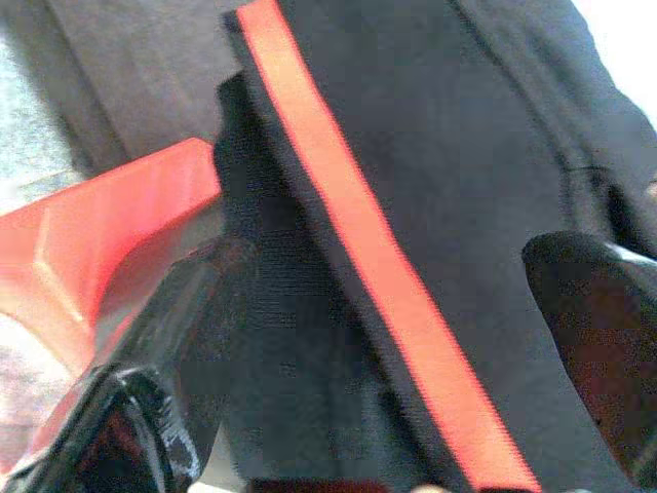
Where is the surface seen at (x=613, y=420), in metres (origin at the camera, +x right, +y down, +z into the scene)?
(0.049, 0.030, 0.071)

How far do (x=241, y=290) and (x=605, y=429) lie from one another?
0.071m

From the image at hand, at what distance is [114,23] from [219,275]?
576 mm

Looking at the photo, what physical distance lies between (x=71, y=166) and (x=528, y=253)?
763 millimetres

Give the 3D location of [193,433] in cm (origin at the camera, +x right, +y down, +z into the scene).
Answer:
(-2.2, 3.1, 6.6)

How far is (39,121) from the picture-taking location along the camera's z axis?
667 mm

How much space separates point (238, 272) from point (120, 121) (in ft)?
1.855

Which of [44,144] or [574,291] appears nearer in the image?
[574,291]

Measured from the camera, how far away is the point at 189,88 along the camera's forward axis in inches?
21.41

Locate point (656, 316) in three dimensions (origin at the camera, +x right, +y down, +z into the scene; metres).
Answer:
(0.052, 0.012, 0.066)

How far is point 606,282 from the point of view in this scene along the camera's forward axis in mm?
74

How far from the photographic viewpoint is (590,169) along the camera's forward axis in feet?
0.394

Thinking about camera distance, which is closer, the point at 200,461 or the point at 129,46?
the point at 200,461

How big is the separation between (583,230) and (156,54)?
0.548 metres

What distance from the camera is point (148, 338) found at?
0.198 feet

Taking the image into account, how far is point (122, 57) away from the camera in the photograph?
0.522m

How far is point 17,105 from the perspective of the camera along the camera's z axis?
66.9cm

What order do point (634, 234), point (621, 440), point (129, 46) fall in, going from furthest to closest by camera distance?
point (129, 46)
point (634, 234)
point (621, 440)

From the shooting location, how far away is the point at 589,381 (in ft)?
0.254

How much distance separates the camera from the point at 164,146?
1.806ft

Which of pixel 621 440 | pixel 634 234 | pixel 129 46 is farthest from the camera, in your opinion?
pixel 129 46

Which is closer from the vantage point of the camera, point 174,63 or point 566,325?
point 566,325
